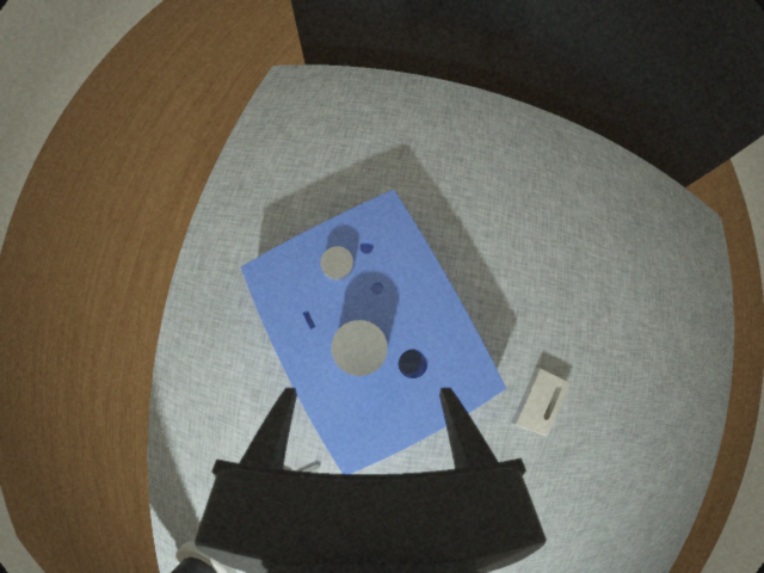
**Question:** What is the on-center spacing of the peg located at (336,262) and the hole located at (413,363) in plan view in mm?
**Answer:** 106 millimetres

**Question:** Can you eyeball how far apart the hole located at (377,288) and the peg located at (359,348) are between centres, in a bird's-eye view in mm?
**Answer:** 52 millimetres

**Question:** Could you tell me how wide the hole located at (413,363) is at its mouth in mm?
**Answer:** 25 millimetres

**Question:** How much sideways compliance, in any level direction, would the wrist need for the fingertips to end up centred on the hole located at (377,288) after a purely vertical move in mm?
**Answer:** 69 millimetres

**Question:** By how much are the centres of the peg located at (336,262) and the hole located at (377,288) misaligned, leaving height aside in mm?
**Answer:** 40 millimetres

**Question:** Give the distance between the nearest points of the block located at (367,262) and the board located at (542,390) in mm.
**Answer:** 42 millimetres

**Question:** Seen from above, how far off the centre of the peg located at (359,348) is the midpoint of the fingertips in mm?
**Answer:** 21 millimetres

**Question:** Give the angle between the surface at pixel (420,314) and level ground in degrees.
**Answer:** 0°

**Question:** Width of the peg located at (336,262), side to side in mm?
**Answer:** 28 millimetres

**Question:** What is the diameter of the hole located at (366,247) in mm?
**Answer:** 12 millimetres

